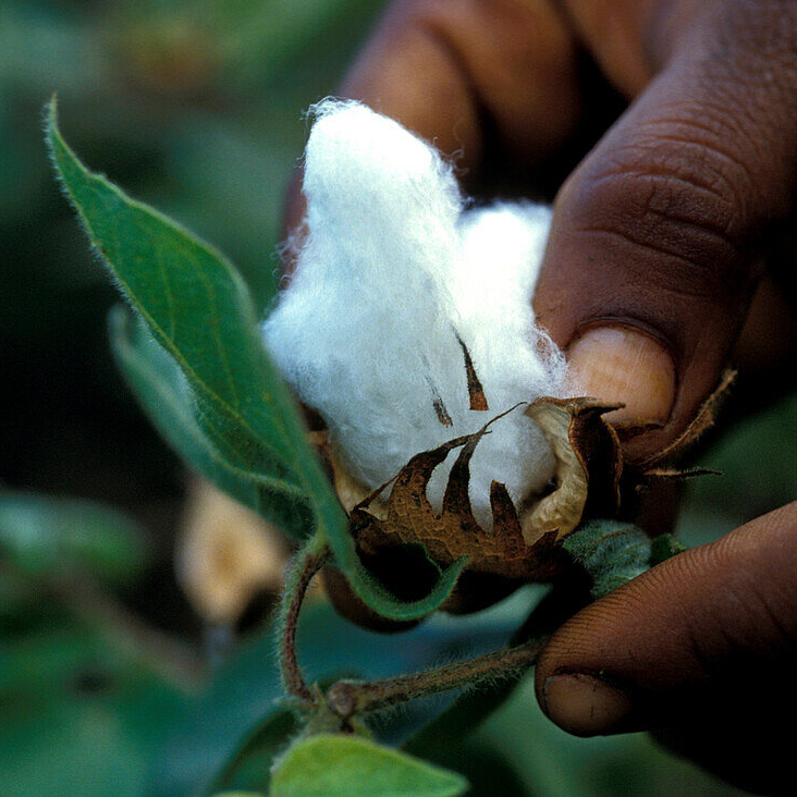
(1) Give the 3D distance separating the white cotton fiber @ column 414, row 309 and the green leaf @ column 216, row 372.
A) 5.7cm
B) 3.2cm
Solution: B)
(2) Can you estimate how far the fuzzy stem @ column 428, row 679 is from the spot at column 661, row 243?
A) 4.5cm
B) 11.4cm
C) 2.8cm
D) 7.2cm
Solution: D)
(3) The spot at column 405, row 358 is how far from the open seed pod @ column 511, row 527?
A) 4.8cm
B) 1.6cm
C) 2.8cm
D) 0.9cm
Solution: C)
(4) Tell me how far into the scene the white cotton fiber @ column 414, row 309 sits, measured from the camera.
A) 27.2cm
B) 17.7cm
Solution: B)
(5) Say the depth of the green leaf @ column 216, row 372.
A) 7.7cm
B) 15.6cm
C) 3.8cm
D) 31.6cm
Solution: B)
(6) If you measured straight from the spot at column 773, row 44 to the spot at column 630, row 658 with a ruler, what would you get?
A) 5.4cm
B) 3.0cm
C) 9.5cm
D) 16.8cm
Solution: C)
(7) How much distance separates the camera from the fuzzy stem @ column 428, row 679?
A) 4.5cm
B) 16.9cm
C) 8.7cm
D) 2.3cm
Solution: B)
